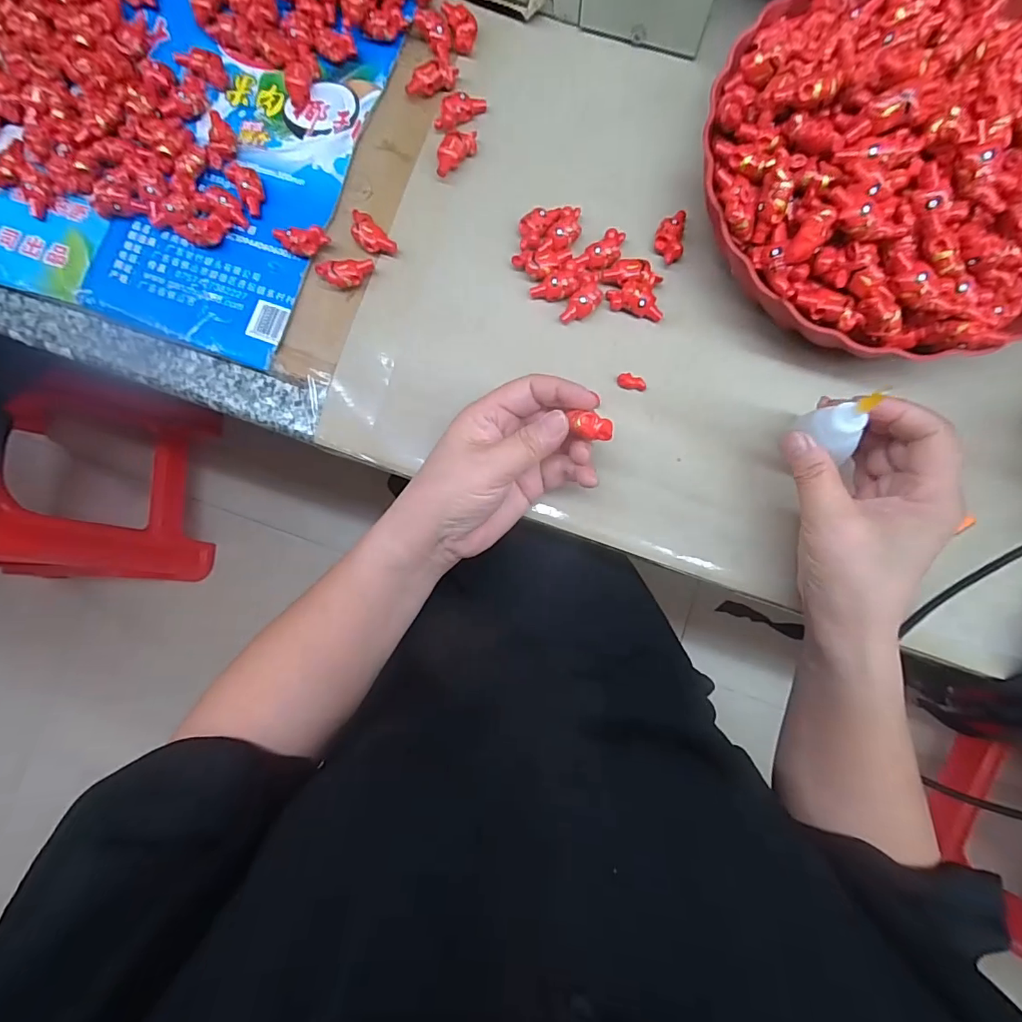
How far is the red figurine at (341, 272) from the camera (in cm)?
32.9
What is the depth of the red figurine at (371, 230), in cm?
33.2
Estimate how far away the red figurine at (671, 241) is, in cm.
32.4
